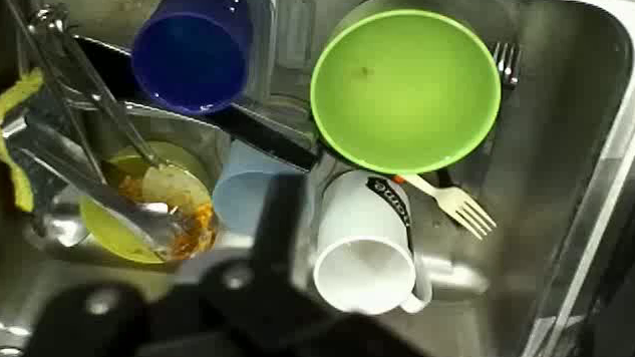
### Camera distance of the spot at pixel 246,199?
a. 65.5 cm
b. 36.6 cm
a

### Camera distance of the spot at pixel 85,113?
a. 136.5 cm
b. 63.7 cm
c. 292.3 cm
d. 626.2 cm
b

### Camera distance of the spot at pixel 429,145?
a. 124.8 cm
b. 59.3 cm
b

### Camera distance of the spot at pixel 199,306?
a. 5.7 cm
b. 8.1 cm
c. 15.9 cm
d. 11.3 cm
d

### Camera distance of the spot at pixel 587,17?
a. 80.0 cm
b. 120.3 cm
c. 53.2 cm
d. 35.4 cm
c

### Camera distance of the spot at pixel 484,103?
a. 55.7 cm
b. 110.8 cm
a

